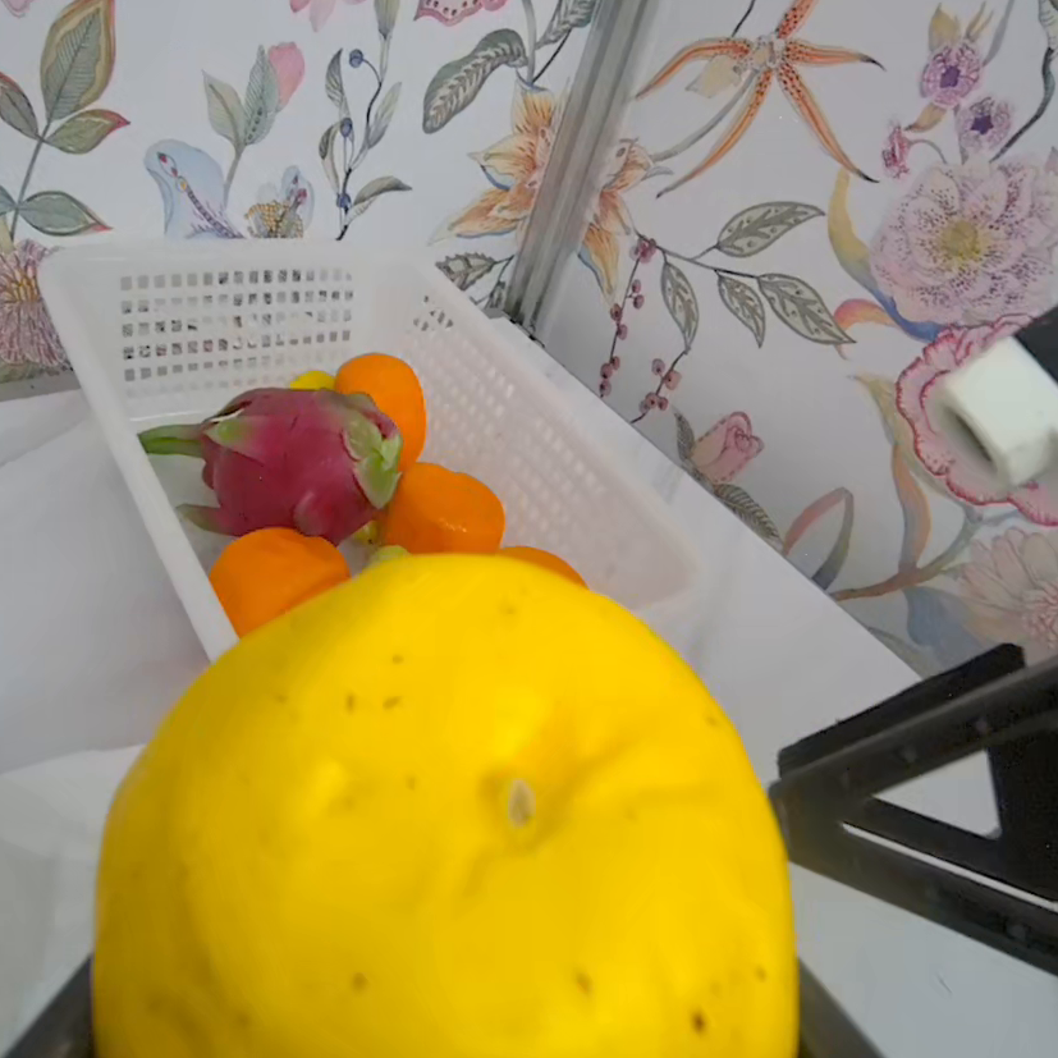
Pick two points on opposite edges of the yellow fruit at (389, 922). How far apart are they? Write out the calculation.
Physical size ≈ 6.1 cm
Opposite edges: (97, 922), (792, 922)
Apparent size = 792 - 97 = 695 px
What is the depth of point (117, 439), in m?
0.41
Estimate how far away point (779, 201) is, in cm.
68.1
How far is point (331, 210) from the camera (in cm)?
70.5
